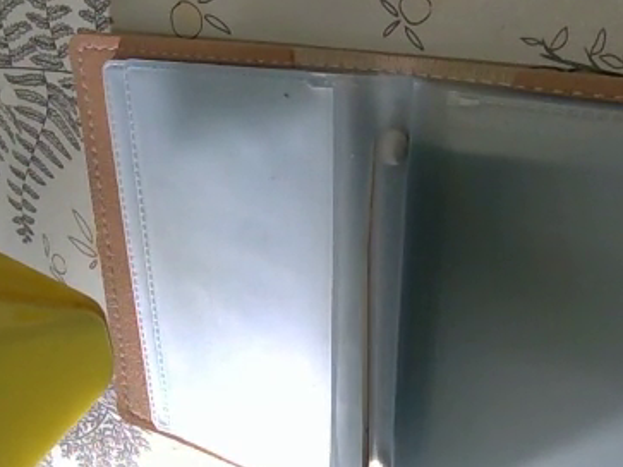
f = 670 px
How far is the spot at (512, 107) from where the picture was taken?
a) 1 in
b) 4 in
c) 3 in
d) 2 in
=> b)
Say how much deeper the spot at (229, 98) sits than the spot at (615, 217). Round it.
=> 1 in.
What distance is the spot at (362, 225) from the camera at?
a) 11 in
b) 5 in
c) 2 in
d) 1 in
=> b)
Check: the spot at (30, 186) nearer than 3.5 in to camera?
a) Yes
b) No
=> b)
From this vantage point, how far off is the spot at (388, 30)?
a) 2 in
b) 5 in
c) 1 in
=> b)
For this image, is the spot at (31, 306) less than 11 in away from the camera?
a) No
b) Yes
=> b)
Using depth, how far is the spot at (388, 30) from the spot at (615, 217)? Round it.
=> 2 in.
